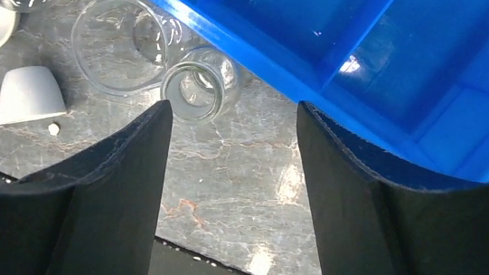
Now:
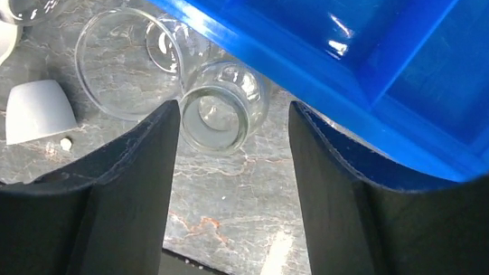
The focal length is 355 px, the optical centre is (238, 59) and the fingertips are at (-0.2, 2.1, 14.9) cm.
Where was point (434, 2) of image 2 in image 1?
[376, 5]
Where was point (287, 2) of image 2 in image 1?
[258, 3]
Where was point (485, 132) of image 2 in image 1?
[423, 123]
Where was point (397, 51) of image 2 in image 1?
[347, 45]
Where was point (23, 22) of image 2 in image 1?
[22, 9]
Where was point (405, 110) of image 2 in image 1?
[356, 102]
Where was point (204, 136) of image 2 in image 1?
[185, 107]
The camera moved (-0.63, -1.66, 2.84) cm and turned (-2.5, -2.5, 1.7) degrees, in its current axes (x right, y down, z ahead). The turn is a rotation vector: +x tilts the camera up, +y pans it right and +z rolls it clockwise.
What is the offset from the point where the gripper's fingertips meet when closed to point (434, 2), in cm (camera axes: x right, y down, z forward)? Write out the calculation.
Same point in image 1: (376, 5)
Lens distortion: small
Without the rotation = (376, 5) rotated by (2.5, 2.5, -1.7) degrees = (393, -17)
Parallax in x = 393 - 434 = -41 px
Pixels from centre = 393 - 238 = 155 px
Depth = (focal length * move right - pixels from centre * move ahead) / parallax = (355 * (-0.63) - 155 * 2.84) / (-41) = (-223.65 - 440.2) / (-41) = -663.85 / (-41) = 16.2 cm
Right of the camera = (x - centre x) * depth / focal length = (434 - 238) * 16.2 / 355 = 8.9 cm
Down from the camera = (y - centre y) * depth / focal length = (2 - 59) * 16.2 / 355 = -2.6 cm
Offset = (right, down, depth) - fingertips = (8.9, -2.6, 16.2) - (-0.2, 2.1, 14.9) = (9.1, -4.7, 1.3) cm
Between the fingers? no
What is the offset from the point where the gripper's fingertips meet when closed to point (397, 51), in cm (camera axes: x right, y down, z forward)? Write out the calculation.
Same point in image 1: (347, 45)
Lens distortion: small
Without the rotation = (347, 45) rotated by (2.5, 2.5, -1.7) degrees = (364, 26)
Parallax in x = 364 - 397 = -33 px
Pixels from centre = 364 - 238 = 126 px
Depth = (focal length * move right - pixels from centre * move ahead) / parallax = (355 * (-0.63) - 126 * 2.84) / (-33) = (-223.65 - 357.84) / (-33) = -581.49 / (-33) = 17.6 cm
Right of the camera = (x - centre x) * depth / focal length = (397 - 238) * 17.6 / 355 = 7.9 cm
Down from the camera = (y - centre y) * depth / focal length = (51 - 59) * 17.6 / 355 = -0.4 cm
Offset = (right, down, depth) - fingertips = (7.9, -0.4, 17.6) - (-0.2, 2.1, 14.9) = (8.1, -2.5, 2.7) cm
Between the fingers? no
